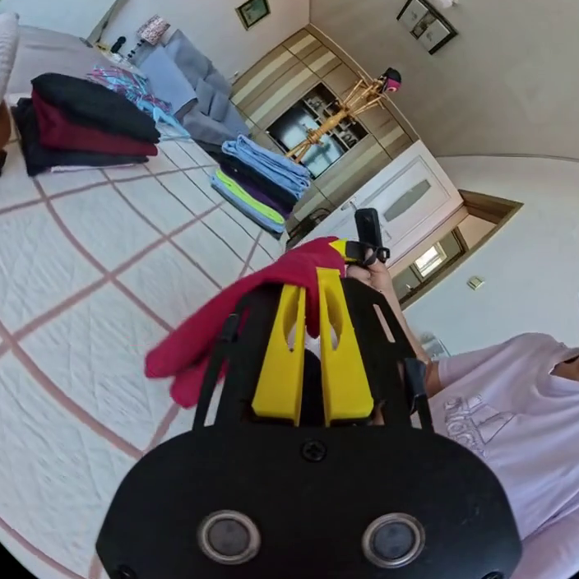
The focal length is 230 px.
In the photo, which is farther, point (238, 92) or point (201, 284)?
point (238, 92)

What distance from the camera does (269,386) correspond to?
71mm

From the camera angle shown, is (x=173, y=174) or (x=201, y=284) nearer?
(x=201, y=284)

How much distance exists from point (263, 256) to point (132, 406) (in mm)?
635

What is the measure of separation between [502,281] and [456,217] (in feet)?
4.590

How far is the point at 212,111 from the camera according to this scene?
251.6 centimetres

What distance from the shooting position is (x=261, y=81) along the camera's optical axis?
115.10 inches

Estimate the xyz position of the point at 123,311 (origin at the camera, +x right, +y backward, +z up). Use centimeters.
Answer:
(-23.6, -28.1, -3.4)

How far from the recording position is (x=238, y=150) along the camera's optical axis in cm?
76.7

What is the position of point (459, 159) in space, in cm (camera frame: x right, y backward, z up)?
(248.4, -246.8, 188.7)

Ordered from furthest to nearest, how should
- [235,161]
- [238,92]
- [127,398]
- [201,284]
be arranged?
1. [238,92]
2. [235,161]
3. [201,284]
4. [127,398]

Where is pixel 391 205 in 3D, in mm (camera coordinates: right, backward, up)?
(1112, -2252, 910)

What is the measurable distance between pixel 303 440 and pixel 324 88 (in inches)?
176.70

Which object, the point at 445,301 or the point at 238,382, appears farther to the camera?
the point at 445,301

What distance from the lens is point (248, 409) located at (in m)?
0.067

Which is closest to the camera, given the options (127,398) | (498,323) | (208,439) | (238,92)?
(208,439)

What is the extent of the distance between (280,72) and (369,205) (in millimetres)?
2964

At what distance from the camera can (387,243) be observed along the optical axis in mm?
2399

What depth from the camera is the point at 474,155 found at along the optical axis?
2168 millimetres

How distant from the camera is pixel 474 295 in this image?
4.068ft

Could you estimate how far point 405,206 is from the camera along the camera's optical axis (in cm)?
222.4

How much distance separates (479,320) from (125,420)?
1616 millimetres

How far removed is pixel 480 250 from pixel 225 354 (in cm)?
204.2
